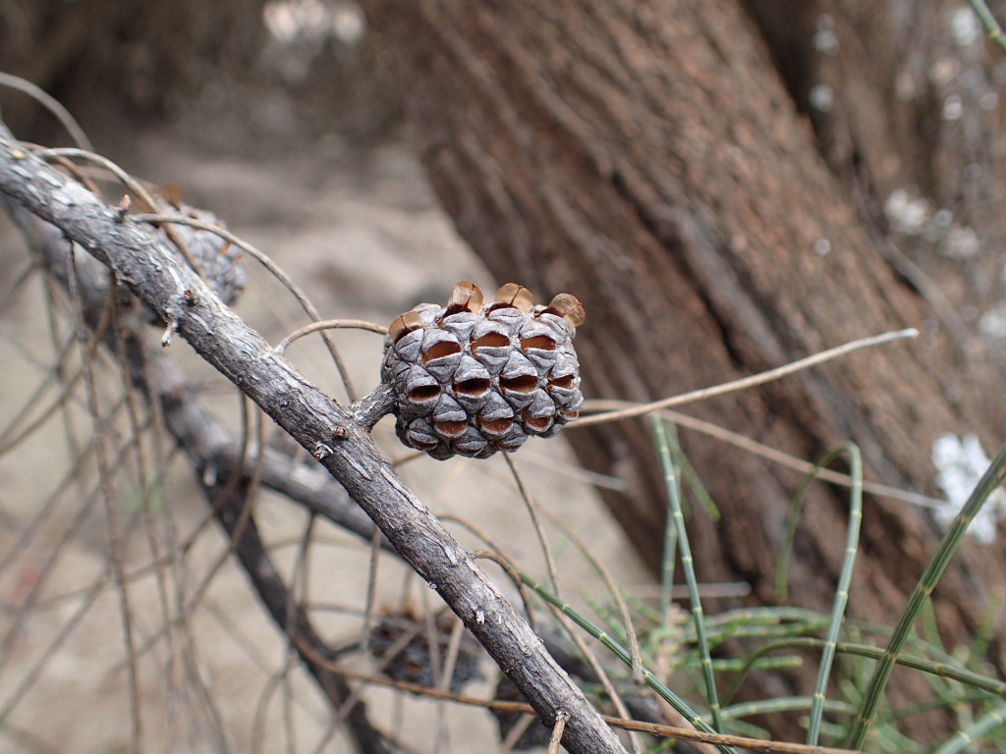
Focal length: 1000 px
Query: How much farther from the camera is the surface at <208, 438> than the thin twig seen at <736, 385>?
Result: around 20 millimeters
Query: Measure the surface at <522, 393> to the thin twig seen at <736, 385>, straight line.
Result: around 38 millimeters
Query: What's the range from the camera to the surface at <545, 358>?
Result: around 103 millimeters
Query: Give me the range from the camera to the surface at <522, 393>.
Result: around 103 millimeters
Query: I need the actual distance from the surface at <208, 438> to the surface at <103, 222>, not the on-screen one.
Result: around 48 millimeters
Query: Depth to the surface at <103, 222>, please.
Result: around 108 millimeters
